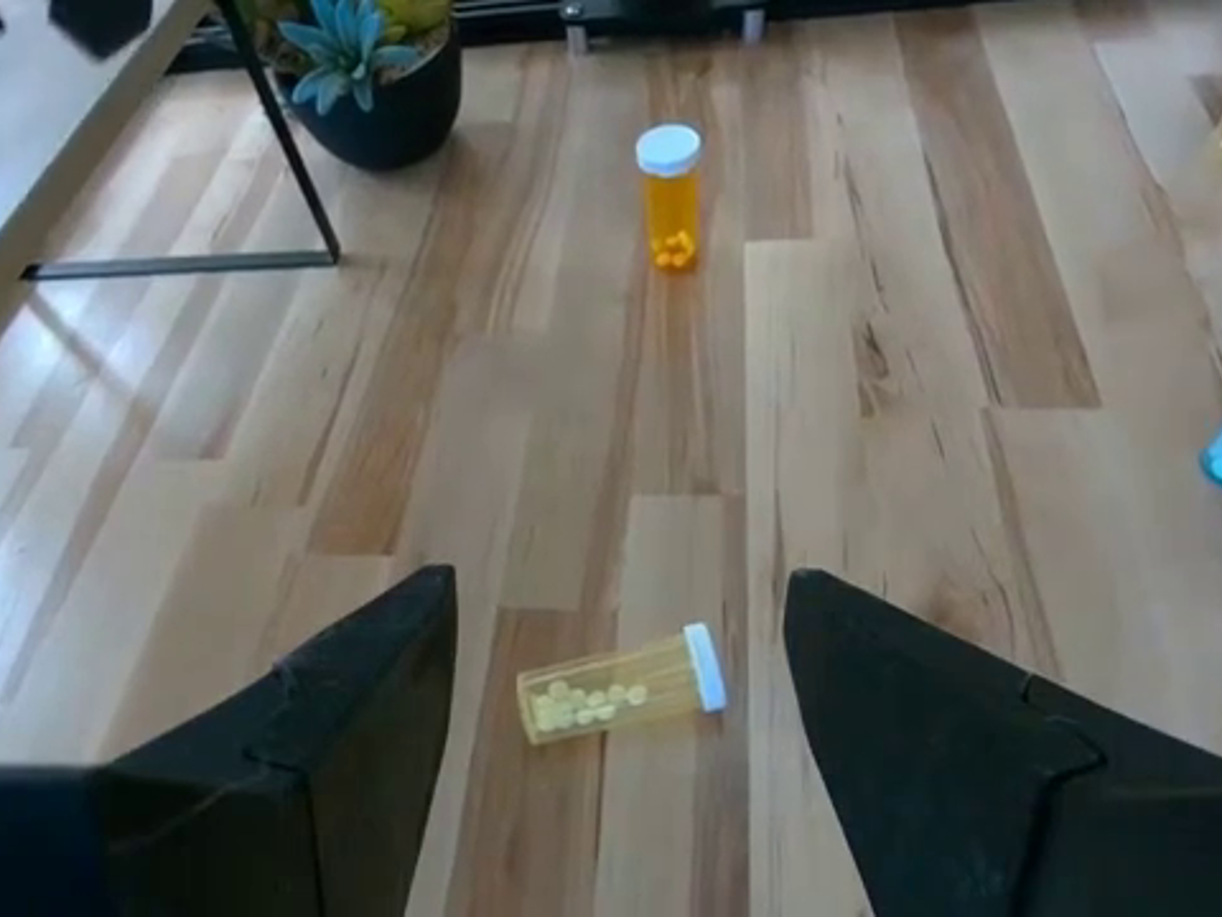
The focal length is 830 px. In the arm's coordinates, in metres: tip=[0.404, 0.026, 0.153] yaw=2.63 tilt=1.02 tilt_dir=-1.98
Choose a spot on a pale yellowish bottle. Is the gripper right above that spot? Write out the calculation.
Pale yellowish bottle: at (619, 689)
Where the gripper would land: (691, 882)
Offset right in the image ≈ -0.019 m
Offset up in the image ≈ 0.060 m
Image right, in the arm's axes = (cos(yaw), sin(yaw)) = (cos(2.63), sin(2.63)) = (-0.872, 0.490)
Image up, in the arm's axes = (-sin(yaw), cos(yaw)) = (-0.490, -0.872)
Move = offset right · image right + offset up · image up = -0.019 · (-0.872, 0.490) + 0.060 · (-0.490, -0.872) = (-0.013, -0.062) m
Target = tip + move = (0.404, 0.026) + (-0.013, -0.062) = (0.391, -0.036) m
Distance to move = √((-0.013)² + (-0.062)²) = 0.063 m
Lined up (within 0.02 m)? 0.063 ≥ 0.02, so no
